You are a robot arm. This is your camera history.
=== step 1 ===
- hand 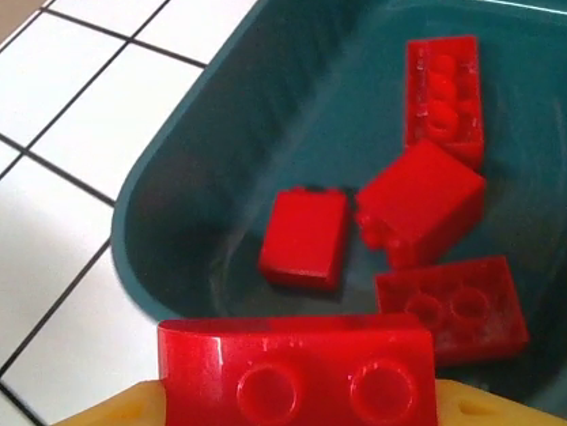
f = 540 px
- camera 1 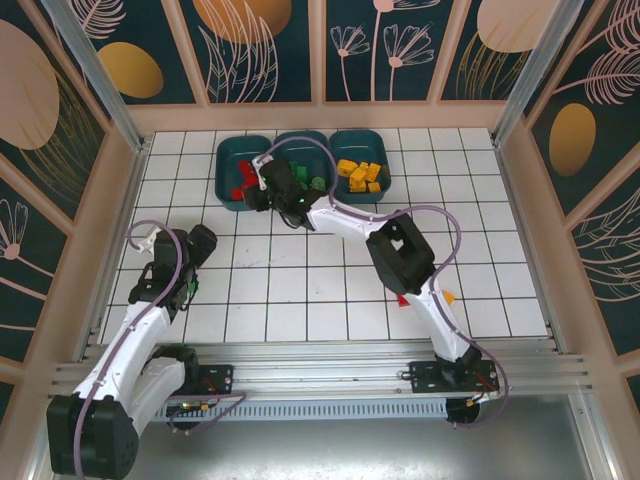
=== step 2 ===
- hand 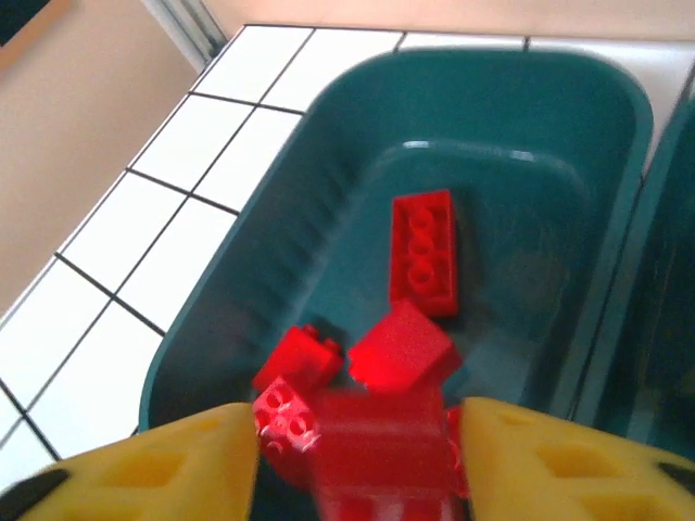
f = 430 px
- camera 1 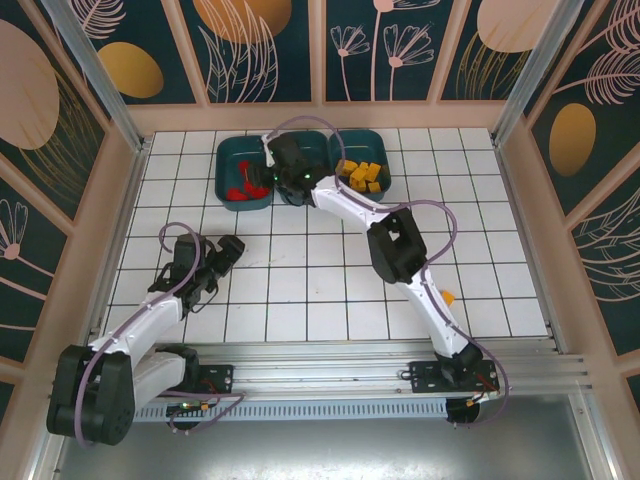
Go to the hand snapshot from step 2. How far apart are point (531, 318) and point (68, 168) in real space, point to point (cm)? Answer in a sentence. A string stretched from point (531, 318) to point (68, 168) would measure 46 centimeters.
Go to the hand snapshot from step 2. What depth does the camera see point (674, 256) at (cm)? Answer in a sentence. Along the camera's viewing axis, point (674, 256) is 19 centimeters out.
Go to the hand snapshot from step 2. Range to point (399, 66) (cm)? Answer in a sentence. Relative to the camera, point (399, 66) sits at a depth of 24 centimeters.
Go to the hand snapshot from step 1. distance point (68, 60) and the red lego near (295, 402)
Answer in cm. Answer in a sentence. Measured in 3D, the distance from point (68, 60) to the red lego near (295, 402) is 35 centimeters.
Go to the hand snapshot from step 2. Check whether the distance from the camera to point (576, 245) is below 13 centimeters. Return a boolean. False
